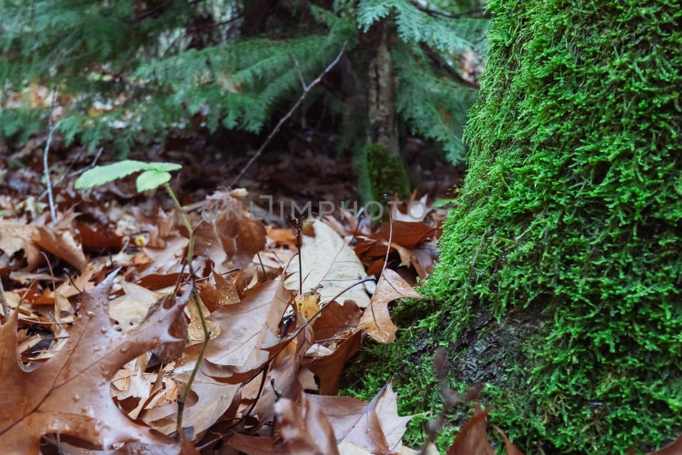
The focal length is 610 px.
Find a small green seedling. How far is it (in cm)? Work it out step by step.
Pixel: (145, 185)
Edges: (127, 159), (184, 436)
Size in pixels = √((184 − 127)² + (436 − 159)²) = 283 px
Real size ≈ 17.9 cm
Distance = focal length × real size / size in pixels = 610 × 17.9 / 283 = 38.6 cm
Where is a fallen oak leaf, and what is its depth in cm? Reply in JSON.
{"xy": [33, 415], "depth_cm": 28.0}
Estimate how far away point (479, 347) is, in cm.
30.3
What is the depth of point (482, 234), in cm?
31.9
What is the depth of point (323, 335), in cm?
36.8
